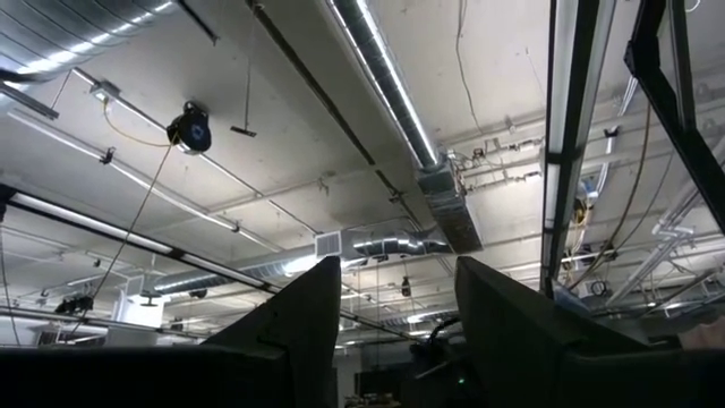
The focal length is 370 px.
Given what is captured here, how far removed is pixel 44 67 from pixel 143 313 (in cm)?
404.1

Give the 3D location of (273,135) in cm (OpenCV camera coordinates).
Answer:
(-70.8, -55.2, 281.6)

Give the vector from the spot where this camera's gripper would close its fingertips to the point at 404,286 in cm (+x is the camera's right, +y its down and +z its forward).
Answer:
(56.0, 112.6, 523.4)

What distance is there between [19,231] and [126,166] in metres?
1.643

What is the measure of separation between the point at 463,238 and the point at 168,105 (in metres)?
3.135

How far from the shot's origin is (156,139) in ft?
8.905

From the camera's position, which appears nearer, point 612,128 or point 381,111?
point 381,111

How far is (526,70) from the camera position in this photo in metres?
2.515

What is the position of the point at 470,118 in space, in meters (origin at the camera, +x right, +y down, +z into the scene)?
(0.825, -0.699, 2.880)

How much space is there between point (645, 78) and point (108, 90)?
2.721 metres

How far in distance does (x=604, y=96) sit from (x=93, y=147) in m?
3.958

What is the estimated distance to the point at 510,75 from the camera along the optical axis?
254.3 centimetres

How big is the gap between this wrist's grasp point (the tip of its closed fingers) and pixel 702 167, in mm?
859

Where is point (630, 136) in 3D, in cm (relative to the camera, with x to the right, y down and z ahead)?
(236.8, -63.4, 325.1)

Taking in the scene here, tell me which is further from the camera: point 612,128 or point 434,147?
point 612,128

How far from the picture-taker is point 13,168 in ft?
9.155

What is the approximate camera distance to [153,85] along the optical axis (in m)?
2.301

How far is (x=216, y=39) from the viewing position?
204.4cm

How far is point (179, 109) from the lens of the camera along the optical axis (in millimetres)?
2498

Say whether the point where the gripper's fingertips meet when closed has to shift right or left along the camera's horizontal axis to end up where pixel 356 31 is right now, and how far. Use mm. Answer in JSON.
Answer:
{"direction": "left", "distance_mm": 57}

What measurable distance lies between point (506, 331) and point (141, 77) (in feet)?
8.910

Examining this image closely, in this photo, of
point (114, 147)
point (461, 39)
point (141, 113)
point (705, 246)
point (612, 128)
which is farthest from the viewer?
point (705, 246)

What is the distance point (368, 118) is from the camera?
2755 millimetres

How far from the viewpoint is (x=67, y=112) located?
2410mm

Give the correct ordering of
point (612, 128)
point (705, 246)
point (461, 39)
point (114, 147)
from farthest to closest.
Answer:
point (705, 246)
point (612, 128)
point (114, 147)
point (461, 39)

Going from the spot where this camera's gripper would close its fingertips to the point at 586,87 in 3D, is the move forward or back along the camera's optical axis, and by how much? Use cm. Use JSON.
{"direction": "forward", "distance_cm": 161.4}

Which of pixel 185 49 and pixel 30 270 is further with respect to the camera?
pixel 30 270
